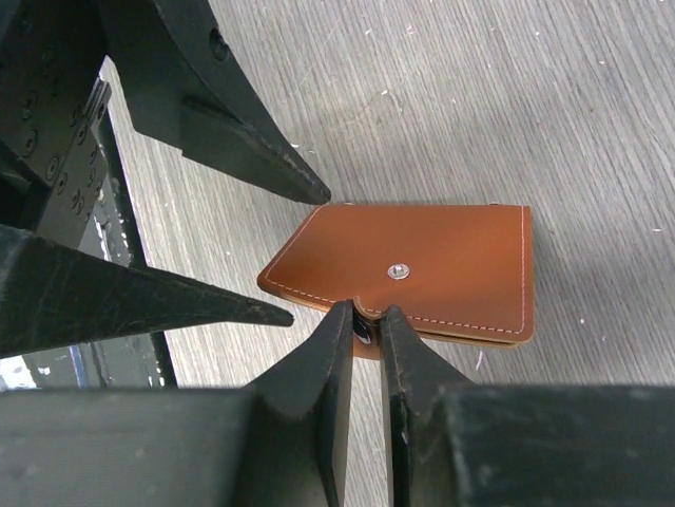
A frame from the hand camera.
Question: quick check: pixel (x=551, y=277) or pixel (x=470, y=462) closer to cam?
Answer: pixel (x=470, y=462)

Question: Depth reading at pixel (x=66, y=428)? Use inches. Digits only.
Answer: 1.3

Question: Range to pixel (x=38, y=123)? Use inches. Digits only.
Answer: 4.0

Question: closer one? pixel (x=27, y=83) / pixel (x=461, y=274)
Answer: pixel (x=27, y=83)

Question: Estimate the camera's range to pixel (x=314, y=401). Use inches. Digits only.
Answer: 2.8

